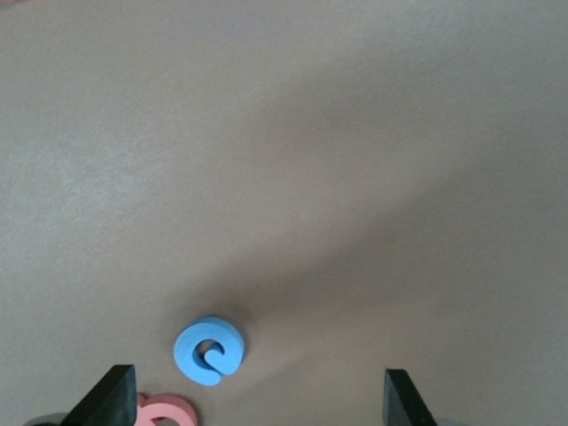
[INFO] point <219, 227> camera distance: 20 centimetres.
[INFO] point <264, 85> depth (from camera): 19 centimetres.
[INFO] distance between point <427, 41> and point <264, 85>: 7 centimetres.
